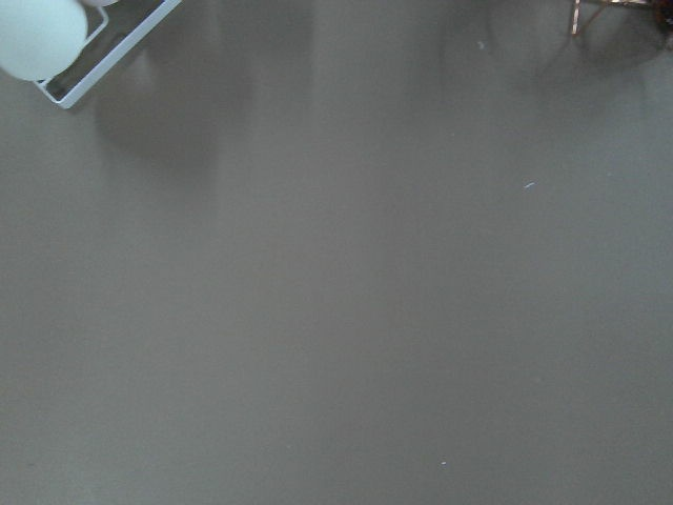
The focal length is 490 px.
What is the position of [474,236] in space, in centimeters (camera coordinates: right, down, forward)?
(12.1, -1.7, 43.1)

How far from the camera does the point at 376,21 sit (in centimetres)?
44.6

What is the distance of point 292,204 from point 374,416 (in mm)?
197

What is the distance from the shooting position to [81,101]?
17.49 inches

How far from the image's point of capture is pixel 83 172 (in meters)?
0.44

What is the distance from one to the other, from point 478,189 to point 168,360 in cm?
31.1

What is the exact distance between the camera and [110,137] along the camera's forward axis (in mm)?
441

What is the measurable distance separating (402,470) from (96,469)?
0.862 ft

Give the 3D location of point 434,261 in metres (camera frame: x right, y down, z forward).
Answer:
(0.086, 0.005, 0.430)

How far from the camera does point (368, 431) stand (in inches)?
16.51

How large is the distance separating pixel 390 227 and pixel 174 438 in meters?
0.26

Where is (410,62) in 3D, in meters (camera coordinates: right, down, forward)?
(0.067, -0.175, 0.443)

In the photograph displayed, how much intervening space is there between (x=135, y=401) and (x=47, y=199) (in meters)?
0.20

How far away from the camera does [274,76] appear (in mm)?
444

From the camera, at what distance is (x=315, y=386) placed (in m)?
0.42

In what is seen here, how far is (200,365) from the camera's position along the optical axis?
42.5 cm

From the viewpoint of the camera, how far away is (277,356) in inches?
16.73

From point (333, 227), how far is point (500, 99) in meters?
0.19
